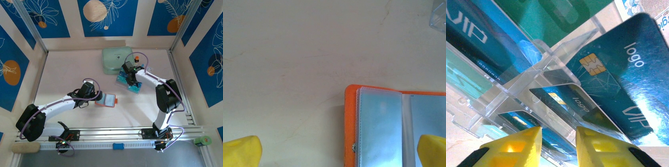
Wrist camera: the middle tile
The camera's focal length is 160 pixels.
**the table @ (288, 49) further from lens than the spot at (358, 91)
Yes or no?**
Yes

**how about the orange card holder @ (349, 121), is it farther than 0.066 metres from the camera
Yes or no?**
Yes

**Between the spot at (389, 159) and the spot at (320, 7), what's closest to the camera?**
The spot at (389, 159)

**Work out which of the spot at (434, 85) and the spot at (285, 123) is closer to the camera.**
The spot at (285, 123)

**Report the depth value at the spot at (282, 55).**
0.153 metres

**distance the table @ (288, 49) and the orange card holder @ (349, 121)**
0.090 metres

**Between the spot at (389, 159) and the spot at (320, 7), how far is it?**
0.162 metres

